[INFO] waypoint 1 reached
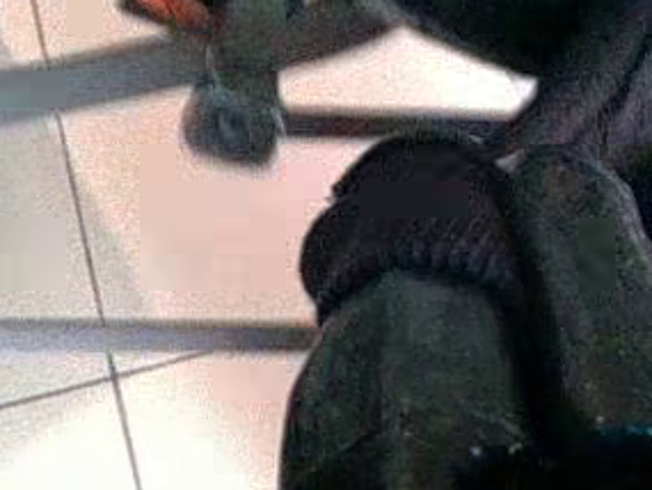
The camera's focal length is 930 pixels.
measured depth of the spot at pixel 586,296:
6.5 centimetres
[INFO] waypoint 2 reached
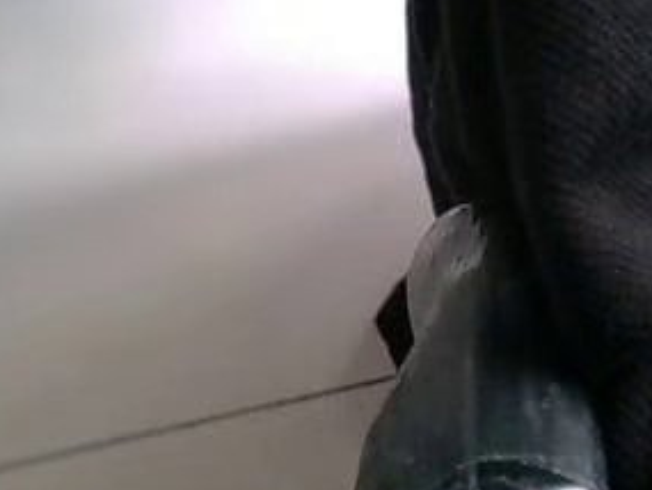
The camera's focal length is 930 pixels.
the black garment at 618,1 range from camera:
5.9 centimetres
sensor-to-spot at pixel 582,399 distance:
5.7 centimetres
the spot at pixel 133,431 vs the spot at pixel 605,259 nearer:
the spot at pixel 605,259
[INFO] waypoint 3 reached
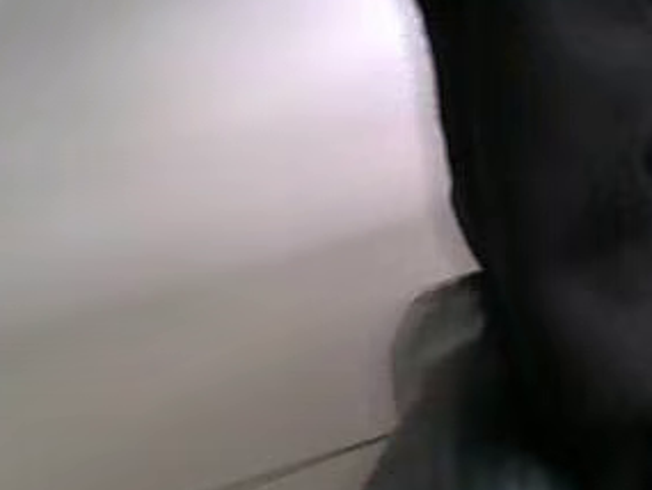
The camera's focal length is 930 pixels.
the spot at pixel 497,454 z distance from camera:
6.1 centimetres
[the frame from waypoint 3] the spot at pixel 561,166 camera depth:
6.5 centimetres
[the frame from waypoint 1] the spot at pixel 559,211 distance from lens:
7.3 centimetres
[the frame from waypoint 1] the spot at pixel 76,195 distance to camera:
95.7 centimetres
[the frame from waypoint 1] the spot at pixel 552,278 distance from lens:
6.7 centimetres
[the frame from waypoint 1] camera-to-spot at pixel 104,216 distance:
94.7 centimetres
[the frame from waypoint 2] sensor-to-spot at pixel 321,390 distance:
61.9 centimetres
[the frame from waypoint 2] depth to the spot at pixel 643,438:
5.8 centimetres
